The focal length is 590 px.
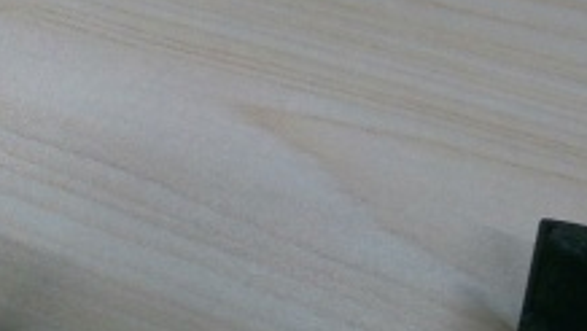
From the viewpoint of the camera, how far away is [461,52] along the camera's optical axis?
0.445ft

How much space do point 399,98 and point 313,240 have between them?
0.038m

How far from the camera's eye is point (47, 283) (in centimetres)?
9.5

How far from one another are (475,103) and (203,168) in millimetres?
58

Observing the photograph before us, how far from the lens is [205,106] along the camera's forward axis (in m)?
0.120

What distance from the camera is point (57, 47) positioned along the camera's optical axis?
0.401 ft

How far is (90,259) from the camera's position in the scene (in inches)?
3.90

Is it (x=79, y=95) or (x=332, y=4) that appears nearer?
(x=79, y=95)

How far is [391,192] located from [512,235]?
0.075 ft

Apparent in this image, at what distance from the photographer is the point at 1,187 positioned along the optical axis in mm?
104

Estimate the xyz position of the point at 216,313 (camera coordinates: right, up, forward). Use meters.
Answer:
(-0.013, -0.025, 0.098)

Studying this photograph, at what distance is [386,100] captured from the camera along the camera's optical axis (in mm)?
126

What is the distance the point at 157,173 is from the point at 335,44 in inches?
1.95

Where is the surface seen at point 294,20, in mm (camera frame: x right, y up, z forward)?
(0, 32, 135)

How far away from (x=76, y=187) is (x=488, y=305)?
0.252 feet

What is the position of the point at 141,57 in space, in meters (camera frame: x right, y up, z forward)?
(-0.033, 0.023, 0.124)

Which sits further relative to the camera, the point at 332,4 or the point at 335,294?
the point at 332,4

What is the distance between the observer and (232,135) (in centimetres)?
11.7

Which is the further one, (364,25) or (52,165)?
(364,25)

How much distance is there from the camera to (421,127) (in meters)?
0.124

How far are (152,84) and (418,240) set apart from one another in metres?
0.061
